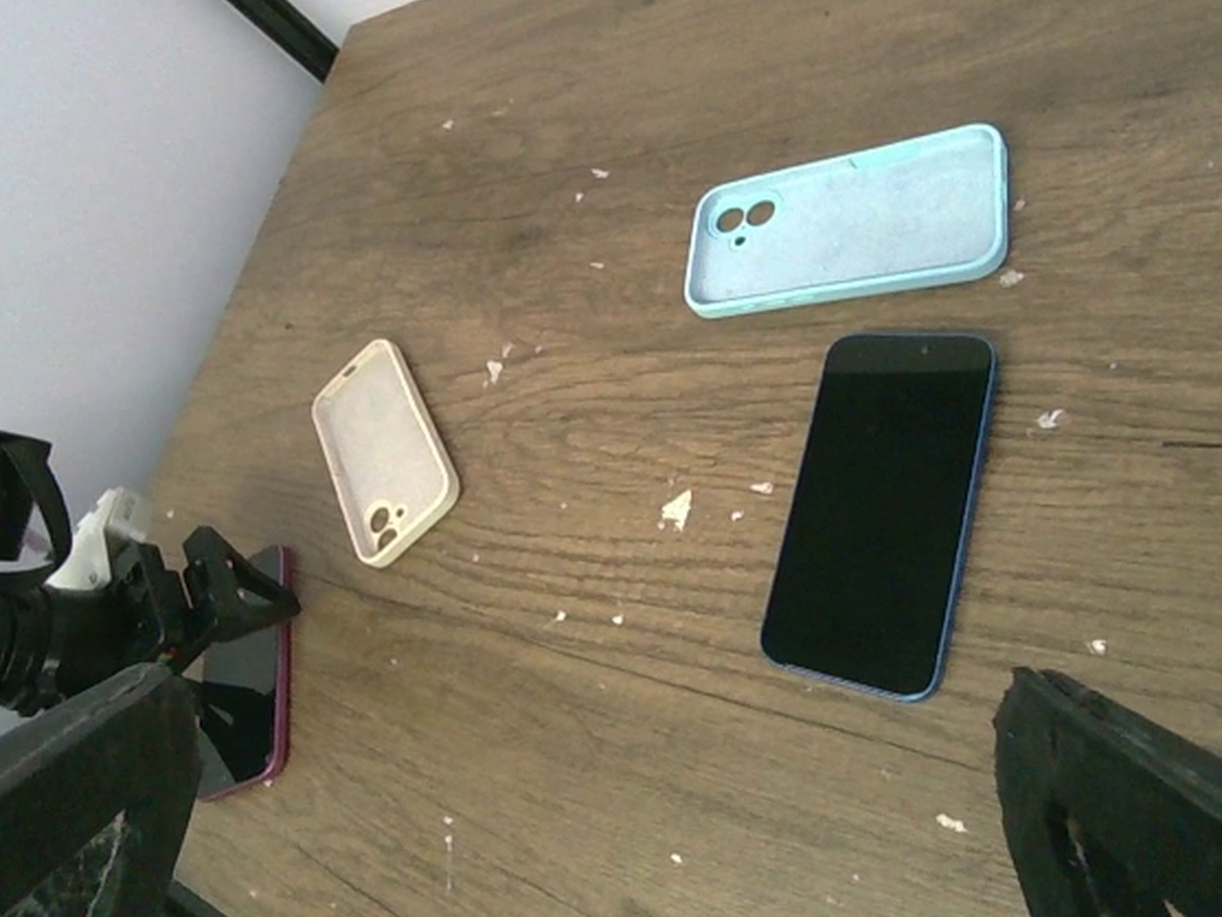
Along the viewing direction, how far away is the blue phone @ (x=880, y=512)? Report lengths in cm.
34.0 cm
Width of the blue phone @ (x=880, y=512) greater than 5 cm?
yep
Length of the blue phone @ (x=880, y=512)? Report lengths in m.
0.146 m
